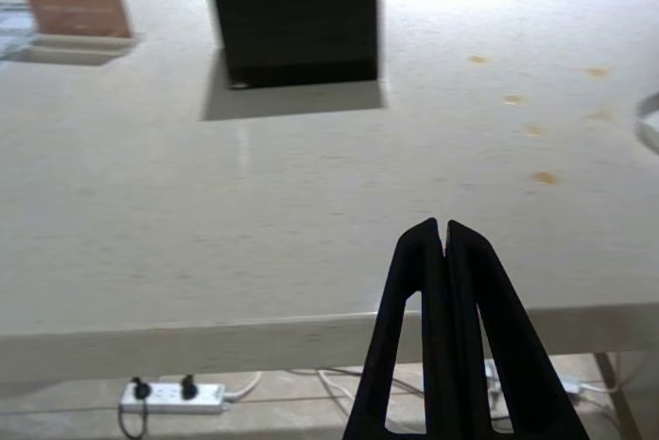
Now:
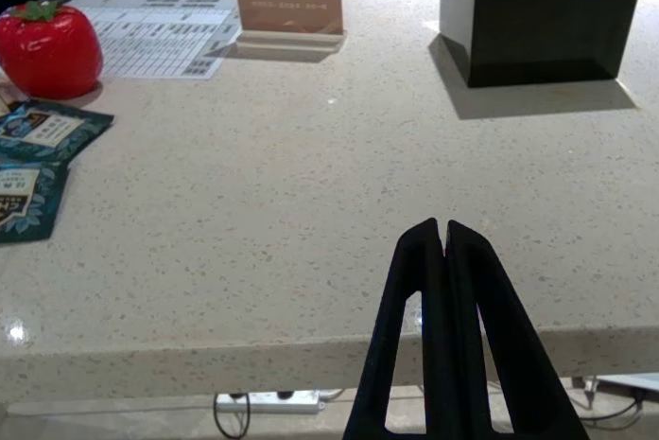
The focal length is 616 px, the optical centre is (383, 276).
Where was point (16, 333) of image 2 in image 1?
out of view
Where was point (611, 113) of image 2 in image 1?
[353, 113]
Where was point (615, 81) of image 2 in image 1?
[379, 82]
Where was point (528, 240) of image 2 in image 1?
[193, 239]
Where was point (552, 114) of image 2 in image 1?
[296, 115]
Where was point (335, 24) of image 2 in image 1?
[123, 27]
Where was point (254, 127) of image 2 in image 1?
out of view
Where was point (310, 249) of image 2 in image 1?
out of view
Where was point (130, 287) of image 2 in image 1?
out of view
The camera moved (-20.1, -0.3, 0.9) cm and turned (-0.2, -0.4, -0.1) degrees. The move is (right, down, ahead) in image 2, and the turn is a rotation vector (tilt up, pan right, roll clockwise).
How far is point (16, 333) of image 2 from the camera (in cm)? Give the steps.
In image 1: out of view, so can't triangulate
Estimated depth ≈ 31.7 cm
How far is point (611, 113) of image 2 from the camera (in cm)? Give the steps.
In image 1: (353, 113)
Lens distortion: small
With the camera's turn undone = (353, 113) rotated by (0.2, 0.4, 0.1) degrees = (358, 111)
Disparity in x = 358 - 611 = -253 px
Pixels from centre = 358 - 383 = -25 px
Depth = (focal length * move right - pixels from centre * move ahead) / disparity = (616 * (-20.1) - (-25) * 0.9) / (-253) = (-12381.6 - (-22.5)) / (-253) = -12359.1 / (-253) = 48.9 cm
